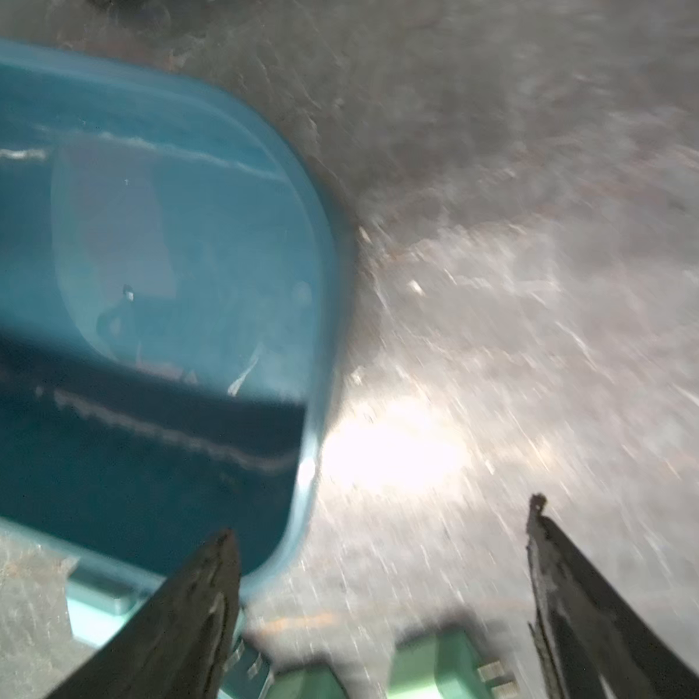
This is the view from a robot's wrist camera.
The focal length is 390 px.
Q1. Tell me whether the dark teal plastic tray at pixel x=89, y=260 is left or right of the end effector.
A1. To center on the dark teal plastic tray at pixel x=89, y=260, the arm must translate left.

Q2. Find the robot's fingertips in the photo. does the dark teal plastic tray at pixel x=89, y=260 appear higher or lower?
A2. In the photo, the dark teal plastic tray at pixel x=89, y=260 appears higher than the robot's fingertips.

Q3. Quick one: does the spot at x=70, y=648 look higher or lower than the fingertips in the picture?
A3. The spot at x=70, y=648 is lower in the picture.

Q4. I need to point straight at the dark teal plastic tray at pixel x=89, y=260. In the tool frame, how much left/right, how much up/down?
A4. Aligning the claw with the dark teal plastic tray at pixel x=89, y=260 in the gripper's own frame takes 14.7 centimeters left and 3.5 centimeters up.

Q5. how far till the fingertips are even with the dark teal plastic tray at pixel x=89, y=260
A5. Along the gripper's pointing direction, the dark teal plastic tray at pixel x=89, y=260 lies ahead of the fingertips by 12.9 centimeters.

